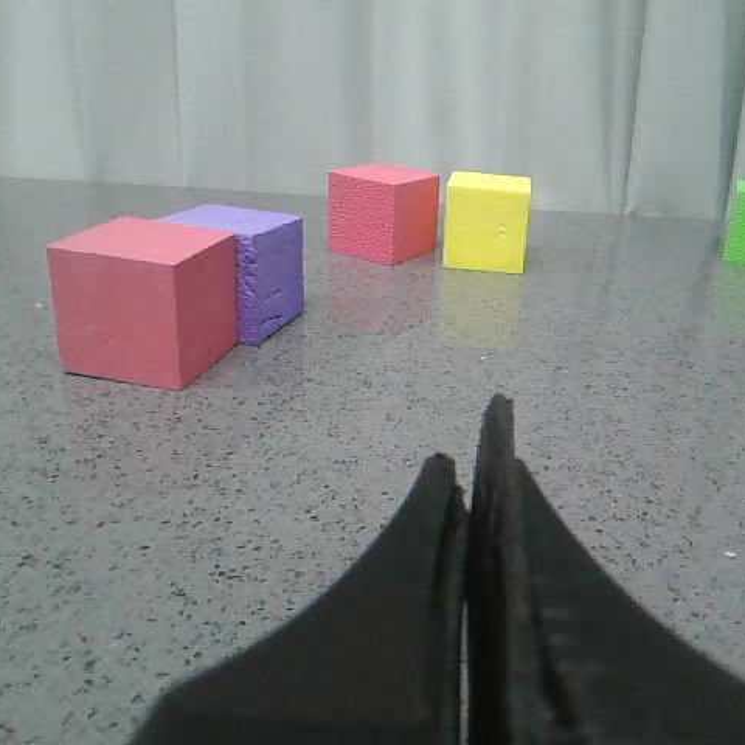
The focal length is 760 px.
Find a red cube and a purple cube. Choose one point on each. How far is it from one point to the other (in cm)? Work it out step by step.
Red cube: at (145, 287), depth ≈ 33.4 cm
Purple cube: at (269, 236), depth ≈ 40.1 cm
Difference in the image plane ≈ 4.7 cm
Depth difference = 40.1 − 33.4 = 6.7 cm
Total distance = √(difference in the image plane² + depth difference²) = √(4.7² + 6.7²) = 8.2 cm
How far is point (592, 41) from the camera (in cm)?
73.0
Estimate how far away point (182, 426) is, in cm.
32.2
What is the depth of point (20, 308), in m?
0.427
